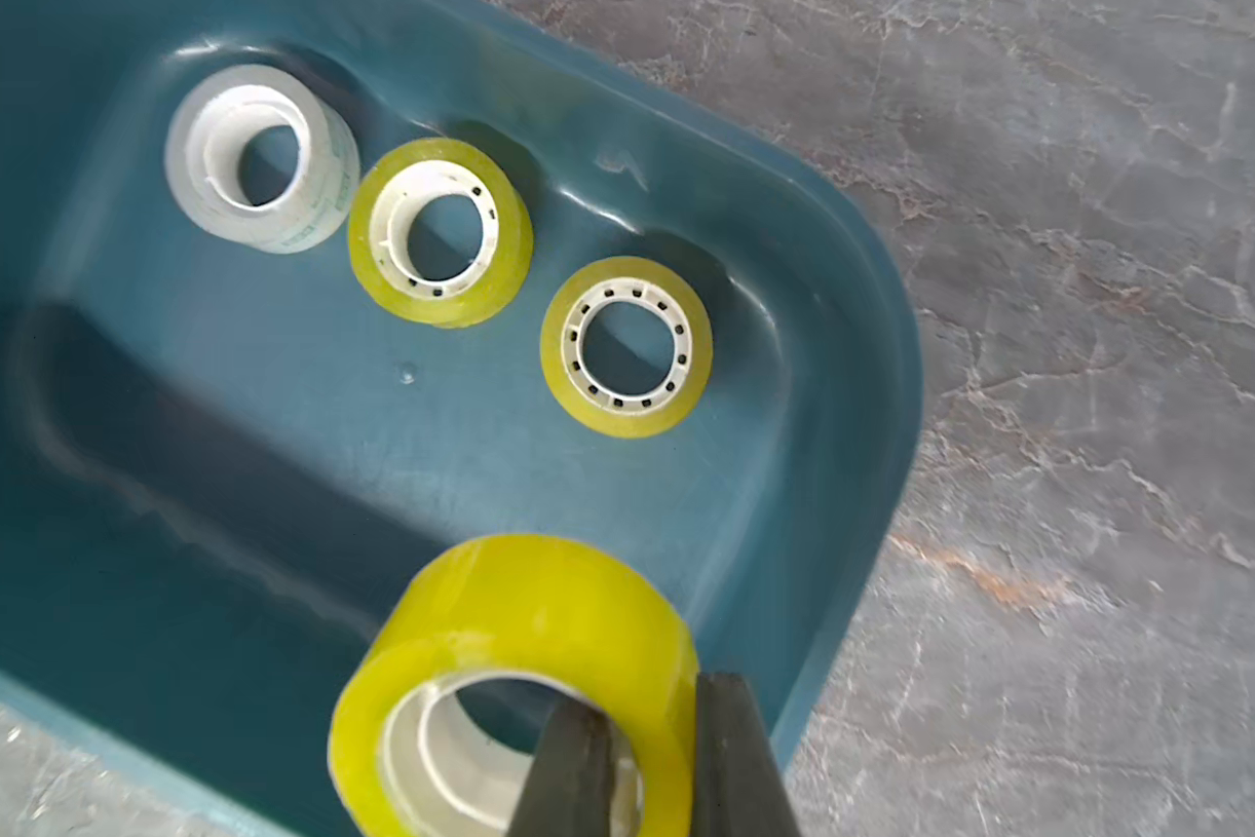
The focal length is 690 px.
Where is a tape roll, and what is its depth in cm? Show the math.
Pixel: (246, 100)
Edge pixels: (236, 241), (289, 75)
Size in the image = √((289 − 236)² + (241 − 75)²) = 174 px
Real size ≈ 4.6 cm
Depth = focal length × real size / size in the image = 690 × 4.6 / 174 = 18.2 cm
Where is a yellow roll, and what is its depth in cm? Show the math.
Pixel: (439, 168)
Edge pixels: (348, 232), (531, 232)
Size in the image = 531 − 348 = 183 px
Real size ≈ 5.0 cm
Depth = focal length × real size / size in the image = 690 × 5.0 / 183 = 18.9 cm
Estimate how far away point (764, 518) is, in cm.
19.7
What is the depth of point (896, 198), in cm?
20.7
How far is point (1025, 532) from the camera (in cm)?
20.3
